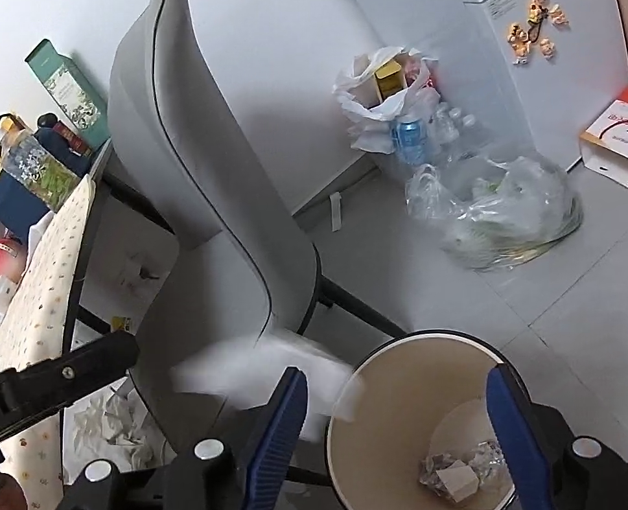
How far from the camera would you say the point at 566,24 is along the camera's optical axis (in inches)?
24.40

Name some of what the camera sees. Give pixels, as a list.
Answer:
- cloth-covered bench [44, 278]

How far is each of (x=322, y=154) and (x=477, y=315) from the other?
2.369 feet

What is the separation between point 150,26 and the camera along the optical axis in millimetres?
407

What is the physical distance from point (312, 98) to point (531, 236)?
76.0cm

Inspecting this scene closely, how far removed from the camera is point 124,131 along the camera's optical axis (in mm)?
733

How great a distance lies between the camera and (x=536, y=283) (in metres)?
0.784

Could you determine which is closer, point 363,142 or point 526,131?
point 526,131

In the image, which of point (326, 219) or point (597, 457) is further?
point (326, 219)

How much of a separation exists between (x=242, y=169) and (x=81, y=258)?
10.15 inches

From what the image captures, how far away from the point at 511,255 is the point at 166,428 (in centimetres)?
79.7

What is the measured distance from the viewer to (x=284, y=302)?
59.4 centimetres

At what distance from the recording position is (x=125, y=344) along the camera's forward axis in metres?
0.171

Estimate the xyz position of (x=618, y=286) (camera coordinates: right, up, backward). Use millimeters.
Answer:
(630, -62, -653)

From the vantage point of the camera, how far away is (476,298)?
2.838 feet

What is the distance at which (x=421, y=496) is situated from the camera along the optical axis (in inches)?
19.21

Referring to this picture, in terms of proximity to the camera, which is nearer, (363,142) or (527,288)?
(527,288)

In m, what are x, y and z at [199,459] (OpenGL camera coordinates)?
(-0.026, -0.042, -0.073)
